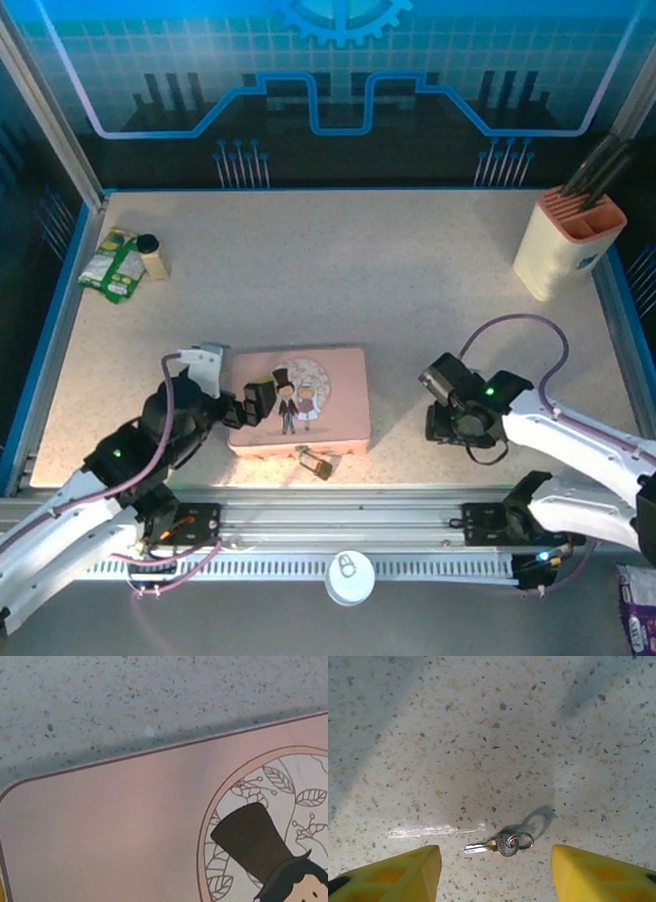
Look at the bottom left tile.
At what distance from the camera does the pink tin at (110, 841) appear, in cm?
16.0cm
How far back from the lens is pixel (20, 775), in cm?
25.9cm
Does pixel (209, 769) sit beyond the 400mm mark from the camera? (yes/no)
No
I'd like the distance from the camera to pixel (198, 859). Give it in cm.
16.2cm
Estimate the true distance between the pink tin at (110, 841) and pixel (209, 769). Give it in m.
0.052m
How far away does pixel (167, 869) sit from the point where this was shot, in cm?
15.8cm
